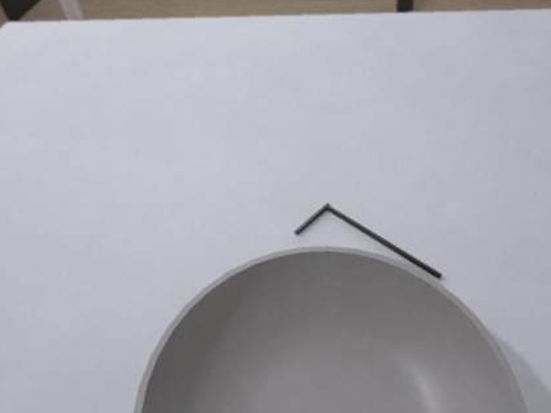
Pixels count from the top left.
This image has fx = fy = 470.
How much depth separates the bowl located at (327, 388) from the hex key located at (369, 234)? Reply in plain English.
Depth difference is 5.7 cm.
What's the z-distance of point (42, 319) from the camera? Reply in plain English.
Estimated at 24.2 cm.
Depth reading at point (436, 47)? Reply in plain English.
Its depth is about 39.2 cm.
